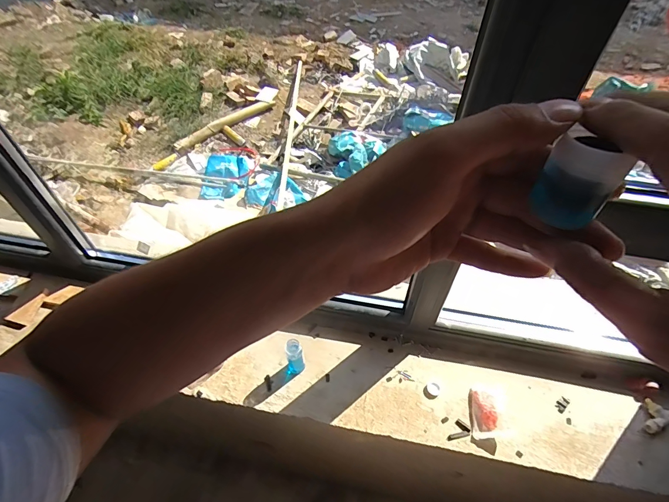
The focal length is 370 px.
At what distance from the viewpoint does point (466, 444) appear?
729 millimetres

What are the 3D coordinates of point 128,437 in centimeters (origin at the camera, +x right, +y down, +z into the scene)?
(-79.1, 71.7, 141.9)

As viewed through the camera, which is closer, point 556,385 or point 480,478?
point 556,385

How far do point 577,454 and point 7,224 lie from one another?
1.618 meters

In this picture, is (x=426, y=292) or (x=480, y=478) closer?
(x=426, y=292)

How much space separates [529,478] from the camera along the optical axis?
1.201 metres

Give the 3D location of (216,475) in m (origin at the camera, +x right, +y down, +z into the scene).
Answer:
(-0.438, 0.836, 1.378)

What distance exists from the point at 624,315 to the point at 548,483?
135.0cm

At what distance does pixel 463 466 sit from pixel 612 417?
683mm

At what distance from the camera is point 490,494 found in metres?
1.236

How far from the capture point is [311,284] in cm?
20.2

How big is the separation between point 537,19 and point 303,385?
0.728 meters

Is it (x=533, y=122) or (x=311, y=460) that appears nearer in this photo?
(x=533, y=122)

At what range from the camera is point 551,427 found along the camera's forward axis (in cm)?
74.2

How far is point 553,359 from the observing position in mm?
798

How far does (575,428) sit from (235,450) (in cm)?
114.4

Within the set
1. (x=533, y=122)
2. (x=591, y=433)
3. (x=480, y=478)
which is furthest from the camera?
(x=480, y=478)

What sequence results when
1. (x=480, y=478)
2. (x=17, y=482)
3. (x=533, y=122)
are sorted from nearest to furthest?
1. (x=533, y=122)
2. (x=17, y=482)
3. (x=480, y=478)

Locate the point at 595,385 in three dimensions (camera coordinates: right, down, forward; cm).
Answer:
(55.7, 28.6, 79.1)

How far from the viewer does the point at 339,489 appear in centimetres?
133.1

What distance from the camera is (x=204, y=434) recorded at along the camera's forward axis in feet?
4.587

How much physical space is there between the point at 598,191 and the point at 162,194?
266.9cm

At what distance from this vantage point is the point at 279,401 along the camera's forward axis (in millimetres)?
782
